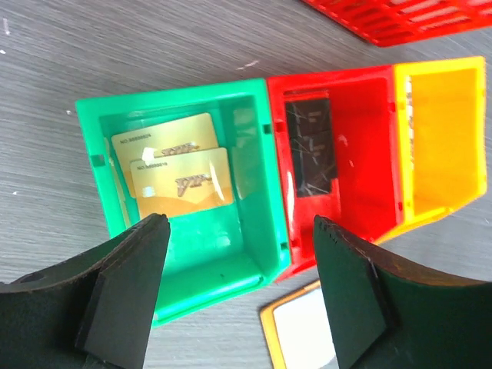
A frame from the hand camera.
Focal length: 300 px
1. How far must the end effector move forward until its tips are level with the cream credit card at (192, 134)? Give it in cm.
13 cm
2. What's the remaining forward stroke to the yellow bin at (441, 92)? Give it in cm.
21 cm
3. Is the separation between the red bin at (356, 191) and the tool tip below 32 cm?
yes
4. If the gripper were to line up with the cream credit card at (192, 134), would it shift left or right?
left
